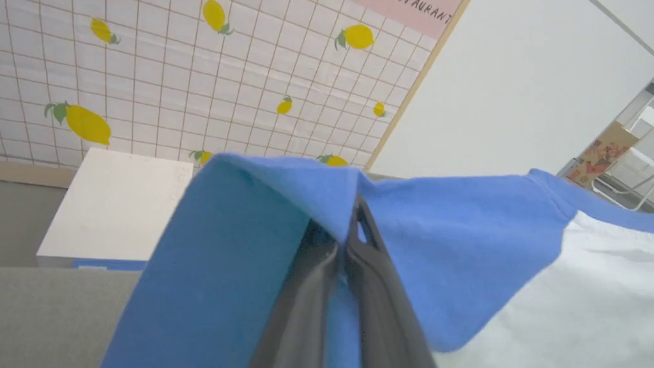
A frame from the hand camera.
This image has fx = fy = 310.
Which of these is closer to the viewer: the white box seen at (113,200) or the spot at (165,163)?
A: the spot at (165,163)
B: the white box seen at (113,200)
B
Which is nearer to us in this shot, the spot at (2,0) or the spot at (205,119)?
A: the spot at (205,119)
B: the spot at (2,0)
B
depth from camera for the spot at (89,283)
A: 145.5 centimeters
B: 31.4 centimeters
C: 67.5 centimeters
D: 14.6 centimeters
B
